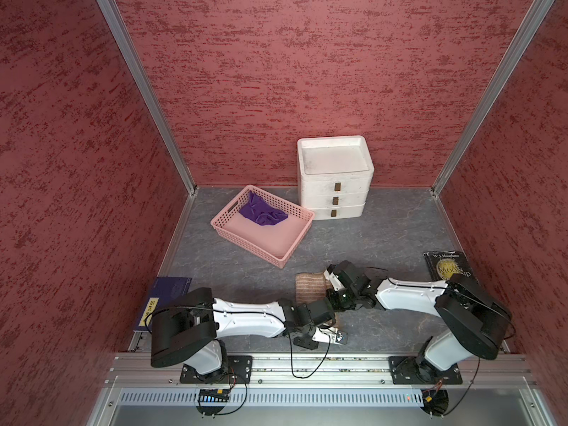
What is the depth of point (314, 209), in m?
1.055
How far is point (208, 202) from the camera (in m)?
1.177
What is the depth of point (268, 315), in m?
0.548
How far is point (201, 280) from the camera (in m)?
0.932
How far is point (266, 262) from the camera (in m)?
0.977
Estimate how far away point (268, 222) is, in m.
1.071
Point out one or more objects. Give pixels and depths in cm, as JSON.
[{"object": "purple dishcloth", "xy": [257, 210], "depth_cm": 110.0}, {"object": "white three-drawer organizer", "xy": [333, 190], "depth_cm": 97.7}, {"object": "pink plastic basket", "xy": [276, 243], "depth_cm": 103.9}]
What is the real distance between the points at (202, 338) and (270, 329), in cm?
16.7
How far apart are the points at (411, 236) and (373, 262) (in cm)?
21.4
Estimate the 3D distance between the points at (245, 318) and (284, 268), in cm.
46.5
